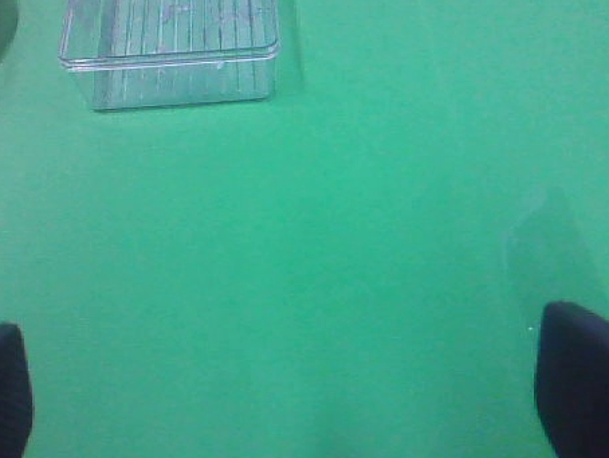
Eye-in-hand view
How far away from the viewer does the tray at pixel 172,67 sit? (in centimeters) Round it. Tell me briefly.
Estimated at 40cm.
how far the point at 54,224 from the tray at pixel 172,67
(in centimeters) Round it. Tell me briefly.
Around 12cm, point to point.
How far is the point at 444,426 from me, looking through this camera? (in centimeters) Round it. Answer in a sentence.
The camera is 33cm from the point at 444,426.
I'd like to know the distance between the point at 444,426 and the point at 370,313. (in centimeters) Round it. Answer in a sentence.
My estimate is 6cm.
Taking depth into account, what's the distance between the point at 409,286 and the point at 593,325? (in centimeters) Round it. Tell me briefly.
roughly 26cm
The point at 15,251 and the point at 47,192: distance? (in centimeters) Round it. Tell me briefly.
Approximately 4cm.
